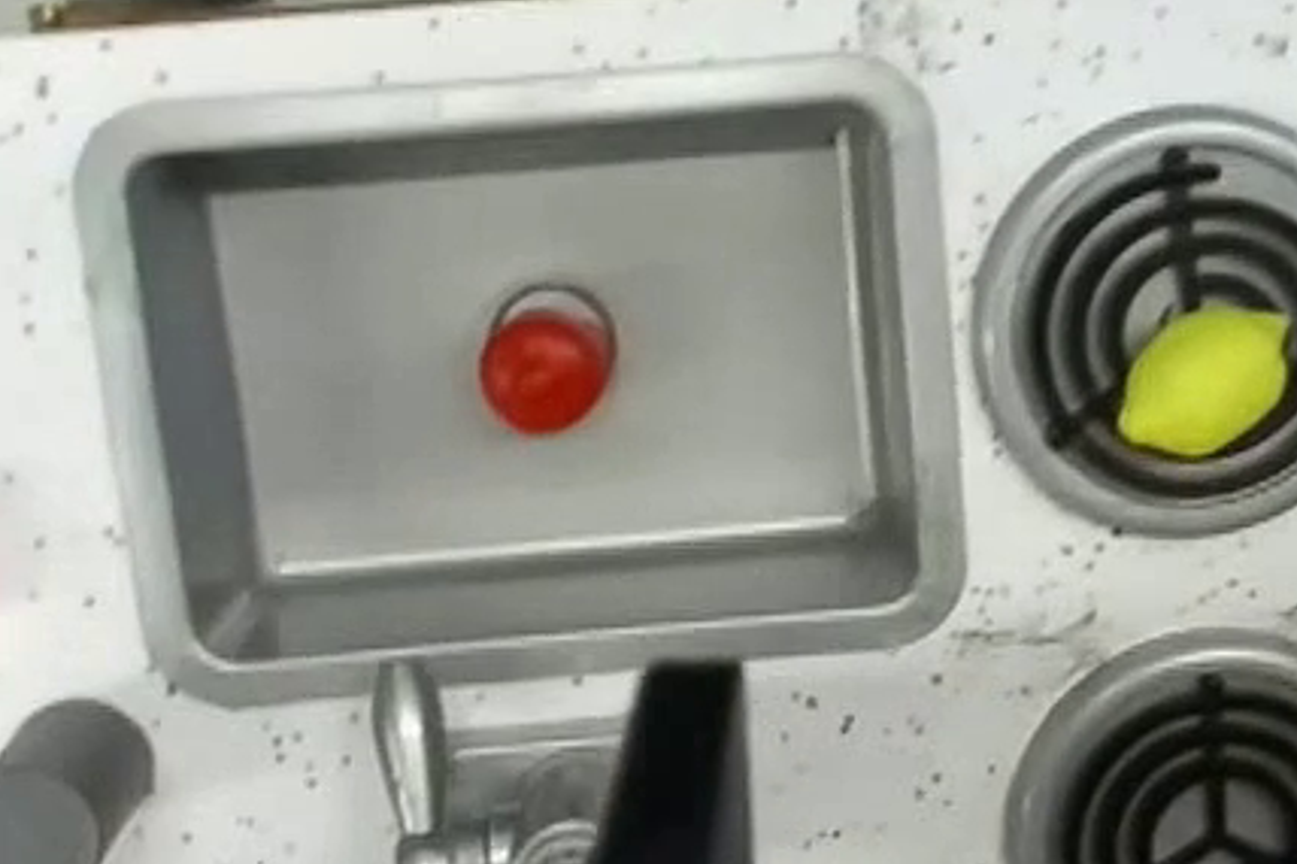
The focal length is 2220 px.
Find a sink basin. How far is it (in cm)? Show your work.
Pixel: (319, 228)
Edges: (111, 410), (948, 340)
Size in pixels = sqrt((948 - 111)^2 + (410 - 340)^2) = 840 px
Physical size ≈ 25.1 cm
Distance = focal length * physical size / size in pixels = 2220 * 25.1 / 840 = 66.3 cm
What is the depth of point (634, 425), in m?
0.74
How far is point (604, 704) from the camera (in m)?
0.70
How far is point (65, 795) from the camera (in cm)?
65.2
